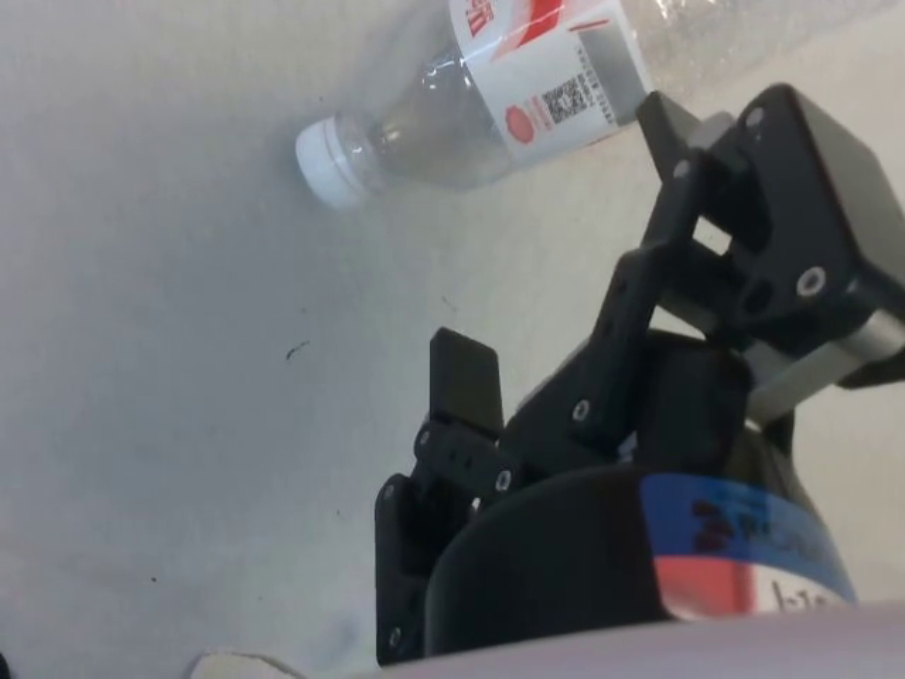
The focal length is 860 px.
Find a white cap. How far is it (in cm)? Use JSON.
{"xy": [321, 156], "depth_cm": 30.6}
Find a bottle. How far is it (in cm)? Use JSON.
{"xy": [485, 88], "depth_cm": 27.1}
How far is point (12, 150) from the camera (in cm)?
34.5
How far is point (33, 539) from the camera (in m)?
0.509
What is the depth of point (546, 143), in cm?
28.4
